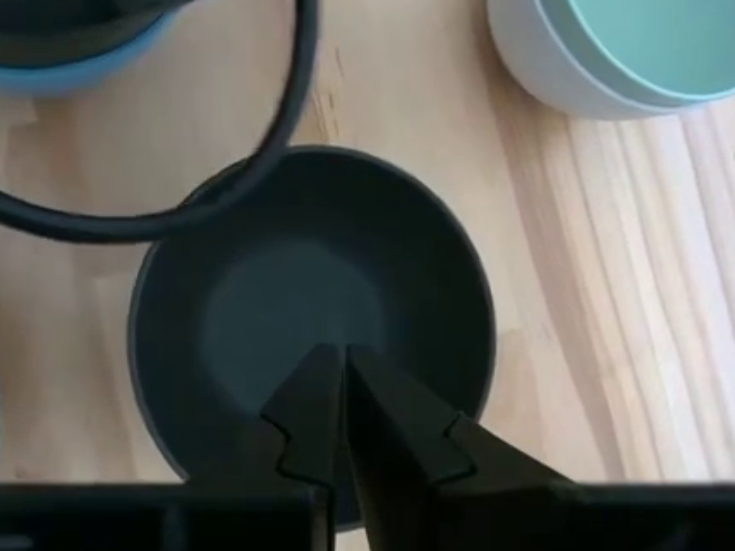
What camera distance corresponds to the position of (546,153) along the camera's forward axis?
361 mm

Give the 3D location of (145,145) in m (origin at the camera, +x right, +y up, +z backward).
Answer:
(-0.111, 0.065, -0.265)

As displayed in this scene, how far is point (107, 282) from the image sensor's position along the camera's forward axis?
253 millimetres

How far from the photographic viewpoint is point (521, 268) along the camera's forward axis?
347 millimetres

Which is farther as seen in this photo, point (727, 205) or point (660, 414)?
point (727, 205)

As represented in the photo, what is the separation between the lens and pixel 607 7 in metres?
0.345

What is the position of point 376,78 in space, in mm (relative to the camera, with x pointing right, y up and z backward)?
(5, 112, -318)

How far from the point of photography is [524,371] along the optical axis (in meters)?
0.342

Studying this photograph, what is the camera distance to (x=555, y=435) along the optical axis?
1.138ft

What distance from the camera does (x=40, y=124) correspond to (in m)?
0.246

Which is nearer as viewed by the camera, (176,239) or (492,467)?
(492,467)

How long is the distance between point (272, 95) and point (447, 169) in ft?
0.360

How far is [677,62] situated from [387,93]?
0.521 feet

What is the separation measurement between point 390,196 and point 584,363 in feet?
0.619

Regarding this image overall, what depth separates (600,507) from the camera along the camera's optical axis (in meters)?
0.037

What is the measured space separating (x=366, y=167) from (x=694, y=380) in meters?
0.289

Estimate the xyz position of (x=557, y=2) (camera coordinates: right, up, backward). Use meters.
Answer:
(0.084, 0.123, -0.260)

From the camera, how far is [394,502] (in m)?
0.075

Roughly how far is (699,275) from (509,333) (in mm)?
156

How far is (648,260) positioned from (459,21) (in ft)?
0.642

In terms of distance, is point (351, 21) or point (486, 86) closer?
point (351, 21)

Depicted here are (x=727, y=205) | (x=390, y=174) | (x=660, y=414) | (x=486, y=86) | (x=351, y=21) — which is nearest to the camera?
(x=390, y=174)

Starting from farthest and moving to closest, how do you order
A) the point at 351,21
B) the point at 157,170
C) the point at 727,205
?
the point at 727,205 > the point at 351,21 > the point at 157,170
